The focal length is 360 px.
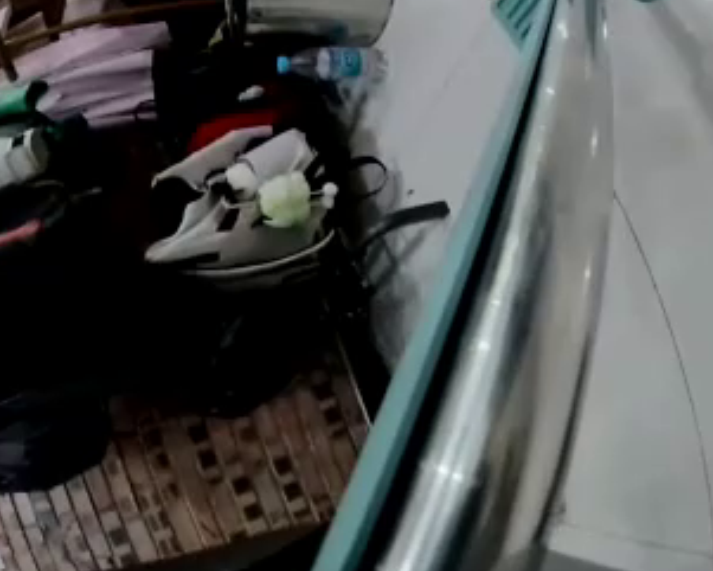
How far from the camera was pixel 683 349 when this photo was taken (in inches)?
12.50

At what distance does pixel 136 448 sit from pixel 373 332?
2.413 ft

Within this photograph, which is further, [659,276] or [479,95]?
[479,95]

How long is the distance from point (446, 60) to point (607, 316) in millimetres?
487

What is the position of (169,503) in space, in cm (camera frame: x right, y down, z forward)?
(-49.4, 54.2, 75.4)

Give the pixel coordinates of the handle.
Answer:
(500, 302)

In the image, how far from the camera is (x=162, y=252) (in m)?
0.632

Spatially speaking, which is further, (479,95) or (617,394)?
(479,95)

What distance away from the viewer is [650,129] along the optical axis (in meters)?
0.323

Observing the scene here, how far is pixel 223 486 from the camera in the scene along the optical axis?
809 mm

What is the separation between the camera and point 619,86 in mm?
343

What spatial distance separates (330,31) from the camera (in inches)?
26.85

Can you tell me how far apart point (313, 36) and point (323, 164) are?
0.270m

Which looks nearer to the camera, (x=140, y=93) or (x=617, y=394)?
(x=617, y=394)

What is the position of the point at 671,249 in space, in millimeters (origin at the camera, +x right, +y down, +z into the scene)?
(347, -54, 323)

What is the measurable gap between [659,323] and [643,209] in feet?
0.441

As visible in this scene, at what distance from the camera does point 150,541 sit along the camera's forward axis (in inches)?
27.66

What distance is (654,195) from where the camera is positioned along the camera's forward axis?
33.3cm
